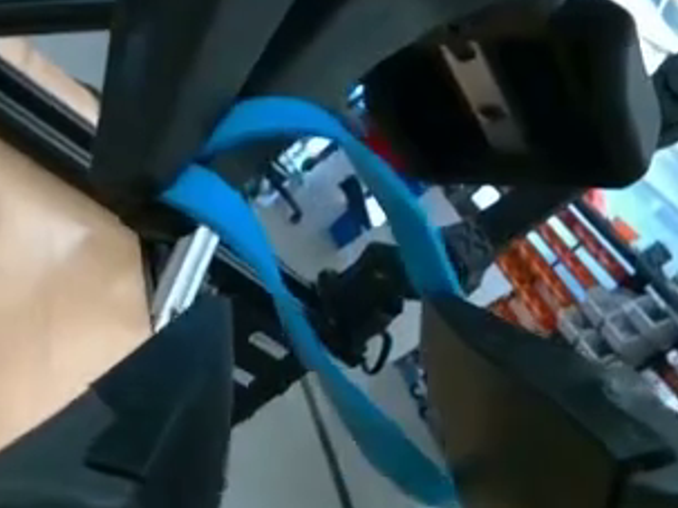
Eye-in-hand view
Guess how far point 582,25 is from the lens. Approximately 14.6 cm.
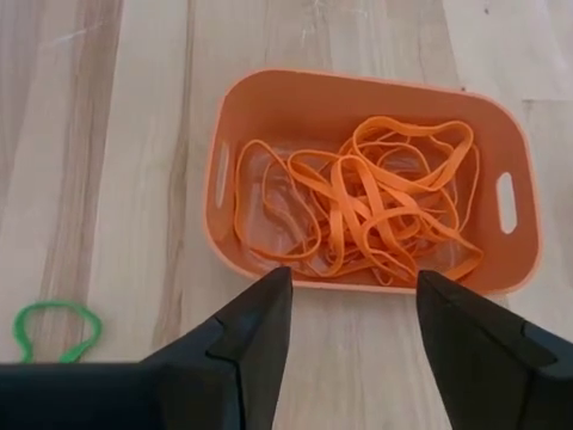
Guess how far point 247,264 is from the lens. Approximately 19.9 cm.
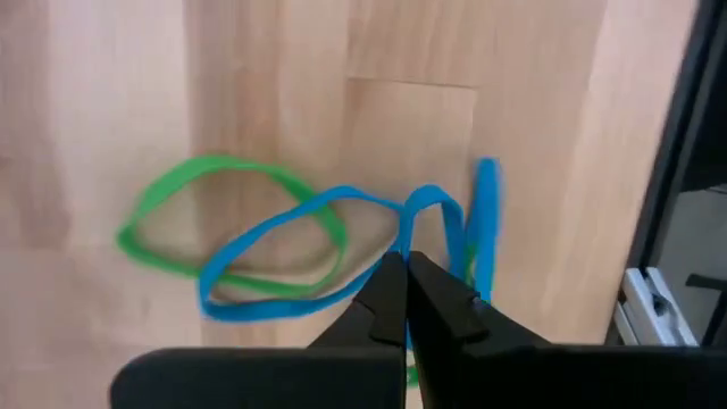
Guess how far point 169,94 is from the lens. Approximately 10.4 cm.
